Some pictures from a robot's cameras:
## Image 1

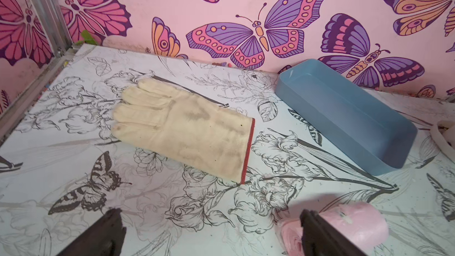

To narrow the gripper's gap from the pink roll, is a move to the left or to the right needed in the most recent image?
right
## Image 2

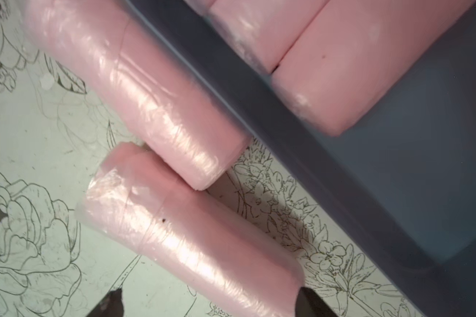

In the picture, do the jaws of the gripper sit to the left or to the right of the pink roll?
right
